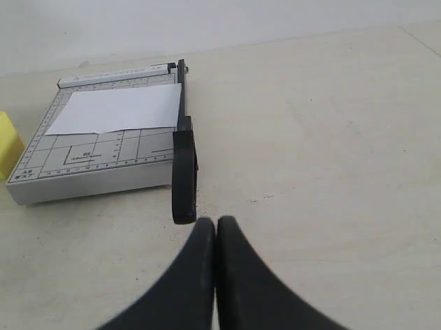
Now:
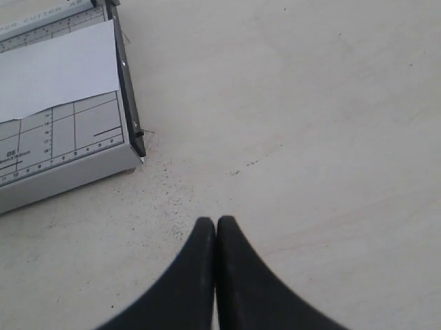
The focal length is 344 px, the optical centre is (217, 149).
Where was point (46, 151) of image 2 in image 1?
[114, 156]
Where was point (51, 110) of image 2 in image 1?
[123, 131]
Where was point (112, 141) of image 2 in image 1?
[165, 157]
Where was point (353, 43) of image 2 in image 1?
[361, 129]
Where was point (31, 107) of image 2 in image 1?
[108, 127]
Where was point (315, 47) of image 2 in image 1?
[331, 127]
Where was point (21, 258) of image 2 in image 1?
[70, 234]
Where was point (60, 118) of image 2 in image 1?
[128, 138]
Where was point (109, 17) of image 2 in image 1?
[178, 81]
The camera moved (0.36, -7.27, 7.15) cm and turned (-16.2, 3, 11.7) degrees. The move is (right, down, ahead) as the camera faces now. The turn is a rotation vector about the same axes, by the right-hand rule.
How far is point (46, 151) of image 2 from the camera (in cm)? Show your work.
Match in image 1: (114, 156)
Lens distortion: small
Without the rotation = (114, 156) rotated by (16.2, -3, -11.7) degrees = (85, 81)
Shift in y = 81 - 151 = -70 px
Pixels from centre = 81 - 149 = -68 px
Depth = (focal length × move down - pixels from centre × move ahead) / shift = (344 × (-7.27) - (-68) × 7.15) / (-70) = (-2500.88 - (-486.2)) / (-70) = -2014.68 / (-70) = 28.8 cm
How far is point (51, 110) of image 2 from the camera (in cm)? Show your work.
Match in image 1: (123, 131)
Lens distortion: small
Without the rotation = (123, 131) rotated by (16.2, -3, -11.7) degrees = (86, 52)
Shift in y = 52 - 110 = -58 px
Pixels from centre = 52 - 149 = -97 px
Depth = (focal length × move down - pixels from centre × move ahead) / shift = (344 × (-7.27) - (-97) × 7.15) / (-58) = (-2500.88 - (-693.55)) / (-58) = -1807.33 / (-58) = 31.2 cm
